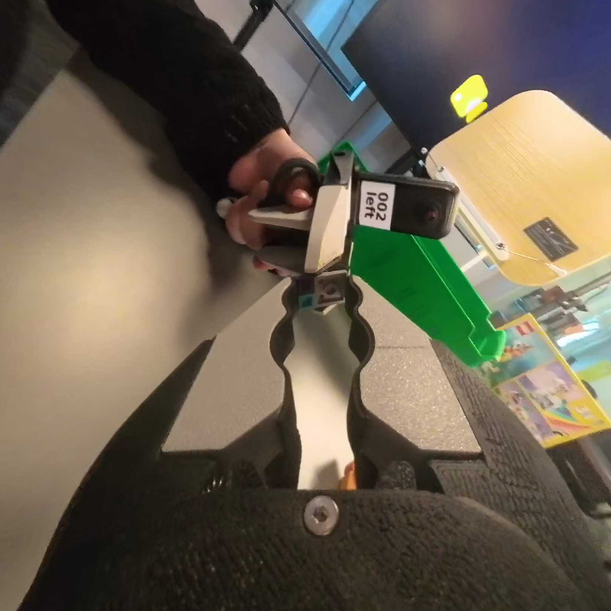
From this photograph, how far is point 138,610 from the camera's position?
4.2 cm

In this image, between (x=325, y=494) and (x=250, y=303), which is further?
(x=250, y=303)

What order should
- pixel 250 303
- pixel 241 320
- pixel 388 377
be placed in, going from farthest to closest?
pixel 250 303 > pixel 241 320 > pixel 388 377

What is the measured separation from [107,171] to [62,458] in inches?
6.92

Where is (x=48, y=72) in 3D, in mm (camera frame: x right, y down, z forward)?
(-207, -189, 259)

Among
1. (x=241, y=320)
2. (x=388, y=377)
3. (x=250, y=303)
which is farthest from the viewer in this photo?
(x=250, y=303)

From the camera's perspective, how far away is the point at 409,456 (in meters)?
0.062

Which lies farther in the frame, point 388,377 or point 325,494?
point 388,377

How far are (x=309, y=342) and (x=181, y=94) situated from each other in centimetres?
22.9

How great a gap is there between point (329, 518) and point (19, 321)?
146mm

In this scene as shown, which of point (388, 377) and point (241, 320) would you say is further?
point (241, 320)

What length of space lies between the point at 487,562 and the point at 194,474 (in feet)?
0.173

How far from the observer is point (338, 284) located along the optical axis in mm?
134

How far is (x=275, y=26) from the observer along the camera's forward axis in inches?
83.82

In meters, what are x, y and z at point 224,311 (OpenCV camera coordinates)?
(-0.054, 0.004, 0.209)

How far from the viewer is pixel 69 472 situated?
11.4 cm

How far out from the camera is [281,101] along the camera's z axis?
2.479 meters

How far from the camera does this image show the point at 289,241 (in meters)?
0.215

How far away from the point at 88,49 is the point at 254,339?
30.3 cm

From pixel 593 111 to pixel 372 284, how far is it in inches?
76.63

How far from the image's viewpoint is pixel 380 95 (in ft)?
4.164

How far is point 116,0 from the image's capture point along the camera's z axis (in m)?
0.223

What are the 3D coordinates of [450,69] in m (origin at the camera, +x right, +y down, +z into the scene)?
(0.603, -0.977, 1.213)
